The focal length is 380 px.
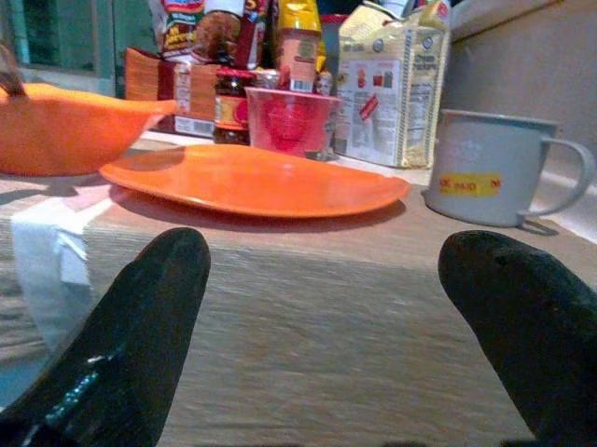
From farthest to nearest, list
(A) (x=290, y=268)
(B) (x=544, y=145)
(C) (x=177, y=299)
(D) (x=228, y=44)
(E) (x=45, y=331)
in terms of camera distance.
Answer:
1. (D) (x=228, y=44)
2. (B) (x=544, y=145)
3. (E) (x=45, y=331)
4. (A) (x=290, y=268)
5. (C) (x=177, y=299)

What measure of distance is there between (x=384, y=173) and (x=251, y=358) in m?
0.32

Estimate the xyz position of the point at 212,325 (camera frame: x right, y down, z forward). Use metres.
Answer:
(-0.048, 0.058, 0.210)

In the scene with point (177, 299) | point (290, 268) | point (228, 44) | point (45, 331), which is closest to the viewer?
point (177, 299)

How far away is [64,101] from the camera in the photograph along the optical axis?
0.722 feet

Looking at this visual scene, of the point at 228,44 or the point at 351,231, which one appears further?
the point at 228,44

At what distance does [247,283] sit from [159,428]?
5.02 inches

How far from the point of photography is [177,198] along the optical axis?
7.66 inches

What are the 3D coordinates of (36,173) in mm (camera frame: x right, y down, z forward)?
(-185, -34, 265)

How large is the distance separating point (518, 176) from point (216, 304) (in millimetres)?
217

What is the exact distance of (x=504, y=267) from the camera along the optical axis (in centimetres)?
7.7

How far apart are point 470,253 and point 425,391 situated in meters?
0.17

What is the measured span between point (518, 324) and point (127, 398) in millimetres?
72

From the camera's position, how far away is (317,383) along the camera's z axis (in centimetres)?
22.4

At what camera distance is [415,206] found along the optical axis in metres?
0.30

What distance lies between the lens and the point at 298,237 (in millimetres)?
208

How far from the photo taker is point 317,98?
1.417ft

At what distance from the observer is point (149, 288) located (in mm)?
68

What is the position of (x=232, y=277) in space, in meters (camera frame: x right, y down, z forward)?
(-0.035, 0.029, 0.197)

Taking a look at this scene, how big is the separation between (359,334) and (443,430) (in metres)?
0.09

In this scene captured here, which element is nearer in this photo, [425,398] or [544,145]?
[425,398]

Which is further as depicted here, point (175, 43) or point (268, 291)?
point (175, 43)

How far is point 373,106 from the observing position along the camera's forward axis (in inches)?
19.74
